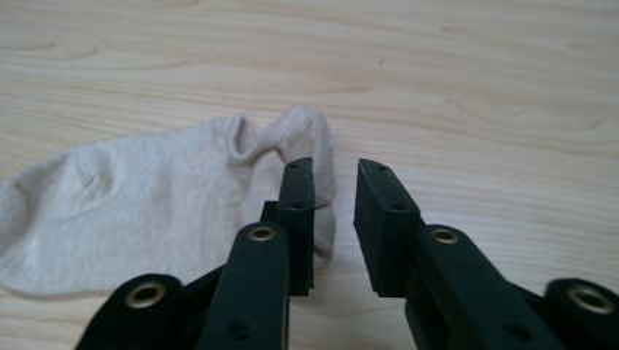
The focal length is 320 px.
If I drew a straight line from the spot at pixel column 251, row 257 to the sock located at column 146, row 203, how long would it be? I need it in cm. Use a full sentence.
The segment joining the spot at pixel column 251, row 257 and the sock located at column 146, row 203 has a length of 11.0 cm.
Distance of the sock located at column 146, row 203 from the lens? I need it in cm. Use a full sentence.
The picture puts the sock located at column 146, row 203 at a depth of 15.1 cm.
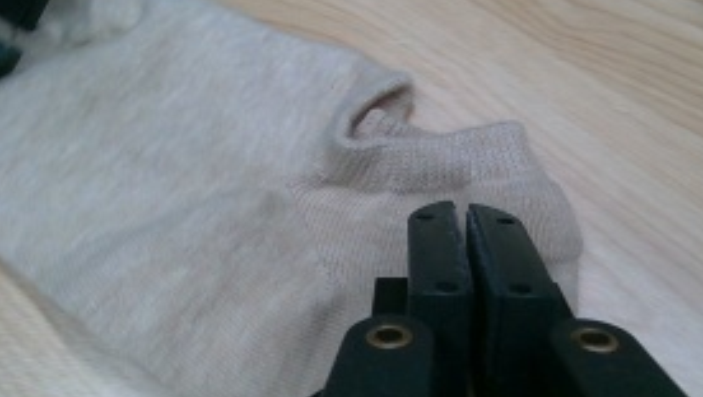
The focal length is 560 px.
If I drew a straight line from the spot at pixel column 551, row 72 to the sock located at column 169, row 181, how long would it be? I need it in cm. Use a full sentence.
The segment joining the spot at pixel column 551, row 72 and the sock located at column 169, row 181 has a length of 9.3 cm.
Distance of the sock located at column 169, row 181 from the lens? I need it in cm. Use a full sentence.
The picture puts the sock located at column 169, row 181 at a depth of 11.0 cm.
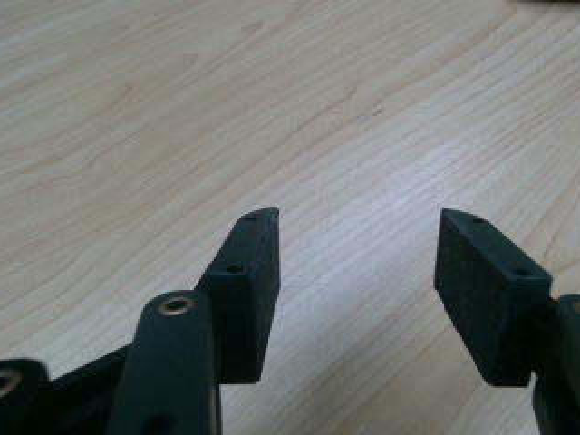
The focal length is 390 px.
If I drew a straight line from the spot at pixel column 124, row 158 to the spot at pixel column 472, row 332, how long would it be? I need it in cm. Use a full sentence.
The segment joining the spot at pixel column 124, row 158 and the spot at pixel column 472, row 332 has a length of 18.3 cm.
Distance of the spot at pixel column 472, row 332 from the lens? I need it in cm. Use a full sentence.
The picture puts the spot at pixel column 472, row 332 at a depth of 8.2 cm.
